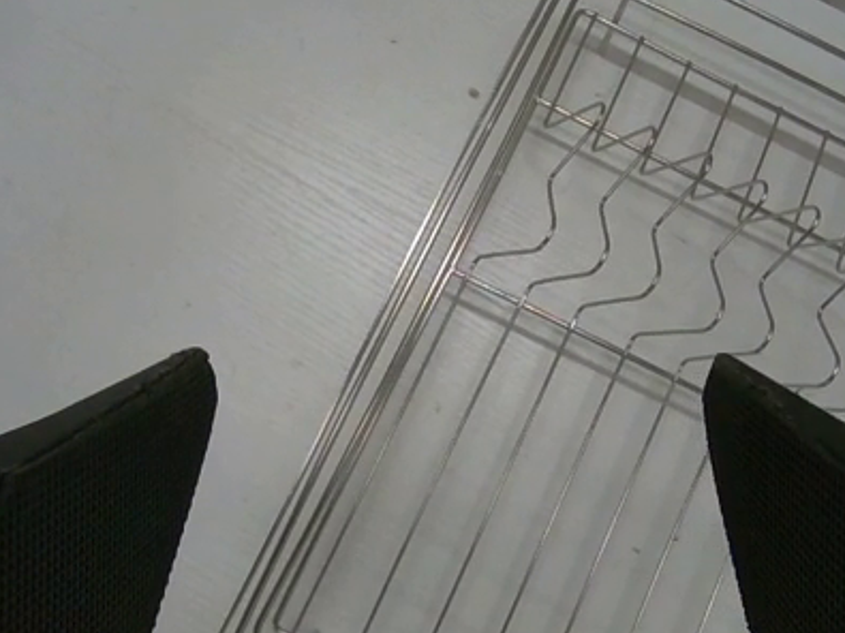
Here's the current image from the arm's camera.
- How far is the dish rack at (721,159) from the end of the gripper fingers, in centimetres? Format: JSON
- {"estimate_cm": 37.5}
